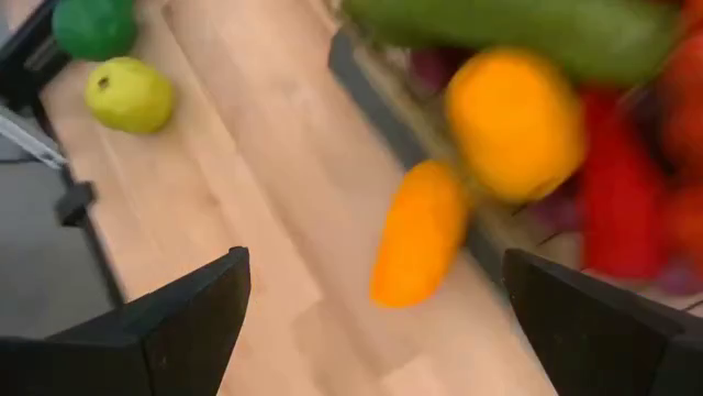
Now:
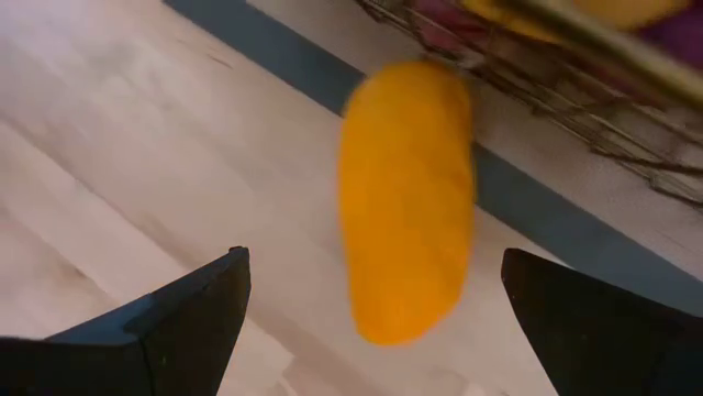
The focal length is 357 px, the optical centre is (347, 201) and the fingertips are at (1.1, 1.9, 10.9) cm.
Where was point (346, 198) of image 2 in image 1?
[390, 219]
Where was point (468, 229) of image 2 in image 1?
[444, 261]
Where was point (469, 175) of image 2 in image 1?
[455, 236]
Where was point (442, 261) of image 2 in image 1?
[426, 270]
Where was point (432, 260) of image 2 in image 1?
[421, 267]
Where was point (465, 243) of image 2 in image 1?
[440, 268]
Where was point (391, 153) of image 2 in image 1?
[419, 207]
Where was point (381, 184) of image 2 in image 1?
[409, 220]
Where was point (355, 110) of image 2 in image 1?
[410, 178]
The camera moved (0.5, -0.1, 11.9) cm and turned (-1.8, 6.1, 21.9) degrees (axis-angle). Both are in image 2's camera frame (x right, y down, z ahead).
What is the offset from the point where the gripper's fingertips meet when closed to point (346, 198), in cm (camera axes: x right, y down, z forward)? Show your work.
Same point in image 1: (390, 219)
Lens distortion: small
Corrected for the turn = (390, 219) rotated by (1.8, -6.1, -21.9) degrees = (354, 198)
Disparity in x = 354 - 346 = 8 px, too small to triangulate
Estimated depth ≈ 13.3 cm
Right of the camera = (x - centre x) · depth / focal length = (346 - 347) · 13.3 / 357 = 0.0 cm
Down from the camera = (y - centre y) · depth / focal length = (198 - 201) · 13.3 / 357 = -0.1 cm
From the fingertips = (right, down, depth) - fingertips = (0.0, -0.1, 13.3) - (1.1, 1.9, 10.9) = (-1.1, -2.0, 2.4) cm
Would closing now pinch that exact spot? no
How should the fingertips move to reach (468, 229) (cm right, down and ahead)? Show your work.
Same point in image 1: (444, 261)
Lens distortion: small
Corrected for the turn = (444, 261) rotated by (1.8, -6.1, -21.9) degrees = (418, 216)
Disparity in x = 418 - 468 = -50 px
Pixels from centre = 418 - 347 = 71 px
Depth = (focal length · move right - pixels from centre · move ahead) / disparity = (357 · 0.5 - 71 · 11.9) / (-50) = (178.5 - 844.9) / (-50) = -666.4 / (-50) = 13.3 cm
Right of the camera = (x - centre x) · depth / focal length = (468 - 347) · 13.3 / 357 = 4.5 cm
Down from the camera = (y - centre y) · depth / focal length = (229 - 201) · 13.3 / 357 = 1.0 cm
From the fingertips = (right, down, depth) - fingertips = (4.5, 1.0, 13.3) - (1.1, 1.9, 10.9) = (3.4, -0.9, 2.4) cm
Would closing now pinch that exact spot? no
